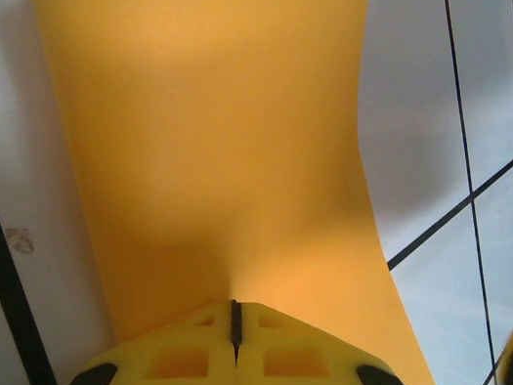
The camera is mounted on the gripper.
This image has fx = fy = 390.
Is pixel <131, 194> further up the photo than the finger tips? yes
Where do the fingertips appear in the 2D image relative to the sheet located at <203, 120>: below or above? below
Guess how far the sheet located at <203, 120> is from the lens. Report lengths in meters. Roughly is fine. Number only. 0.09
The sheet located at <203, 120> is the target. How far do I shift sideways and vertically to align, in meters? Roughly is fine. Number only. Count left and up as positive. (+0.01, +0.04)
